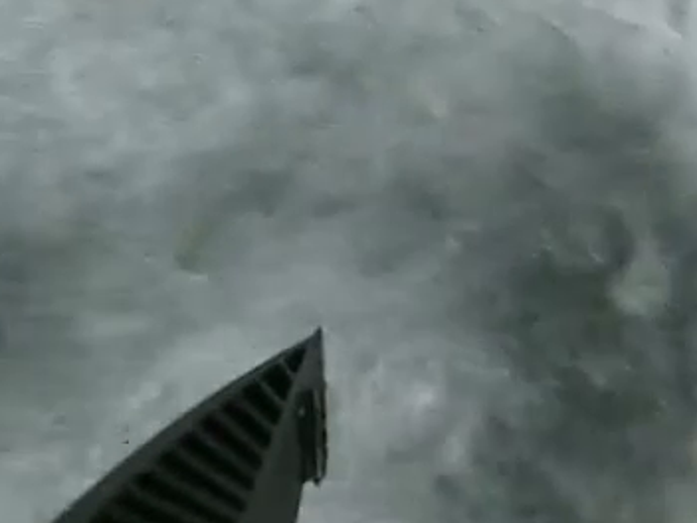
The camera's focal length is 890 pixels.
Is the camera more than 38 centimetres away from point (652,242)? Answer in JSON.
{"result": false}

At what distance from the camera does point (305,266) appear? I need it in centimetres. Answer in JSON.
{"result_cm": 19.1}

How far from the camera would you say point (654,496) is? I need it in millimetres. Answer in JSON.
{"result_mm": 197}

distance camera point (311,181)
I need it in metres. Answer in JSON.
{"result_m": 0.194}

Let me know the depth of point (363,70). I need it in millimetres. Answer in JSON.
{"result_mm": 198}

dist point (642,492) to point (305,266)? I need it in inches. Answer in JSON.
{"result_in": 3.5}

